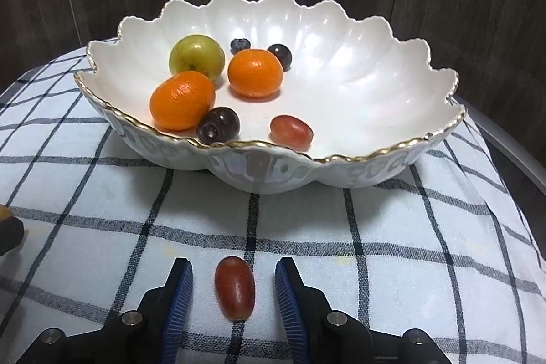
[INFO] width of the red grape: 0.7 in
[INFO] camera range to the scalloped bowl: 9.1 in
[INFO] camera-to-red grape distance: 4.6 in
[INFO] camera-to-checked cloth distance: 5.2 in
